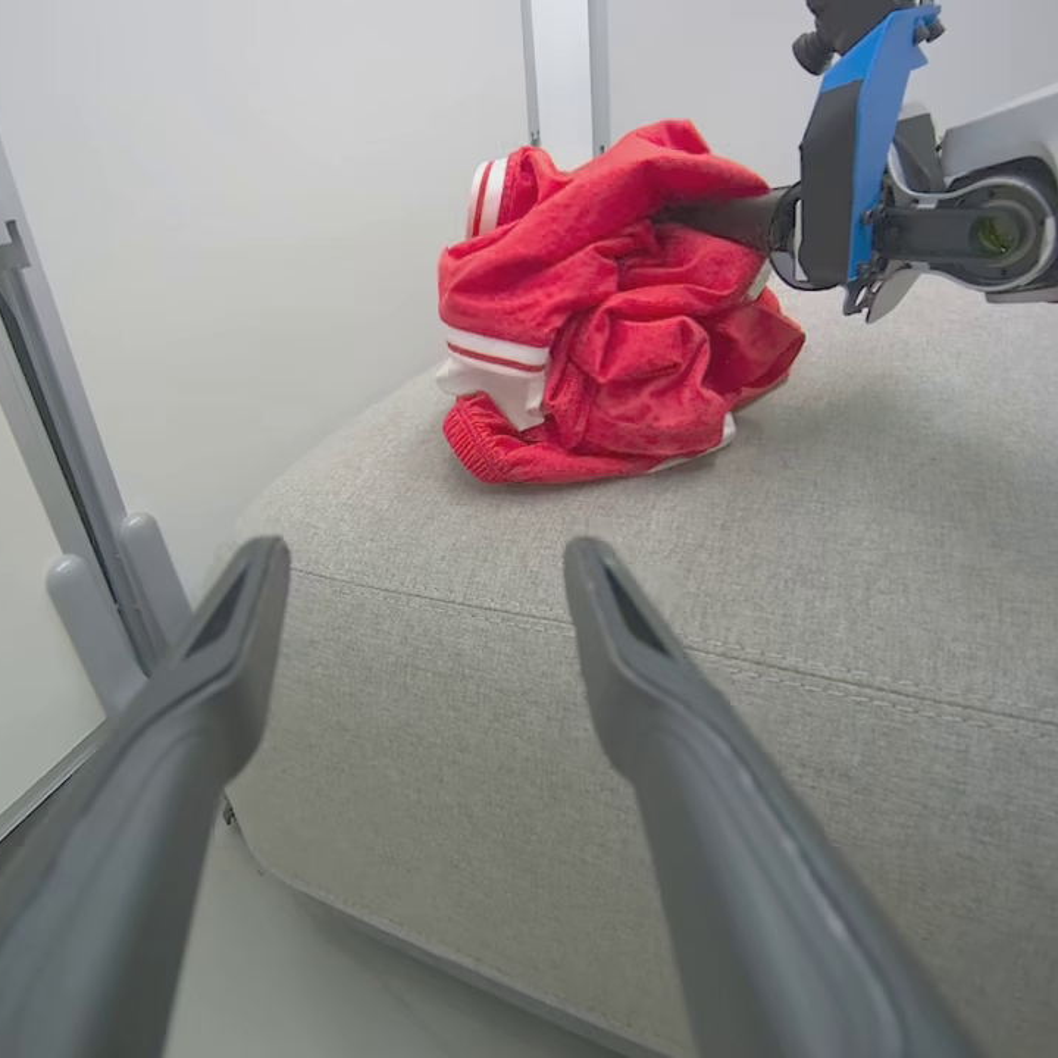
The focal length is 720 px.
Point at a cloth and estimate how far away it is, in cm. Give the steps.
Position in the image: (620, 340)
Endpoints: (447, 335), (757, 279)
Span in pixels = √((757 − 447)² + (335 − 279)²) = 315 px
Actual span ≈ 14.7 cm
Depth = focal length × actual span ÷ span in pixels = 720 × 14.7 ÷ 315 = 33.6 cm
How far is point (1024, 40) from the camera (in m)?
0.87
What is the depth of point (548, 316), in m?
0.33
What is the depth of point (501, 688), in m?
0.30
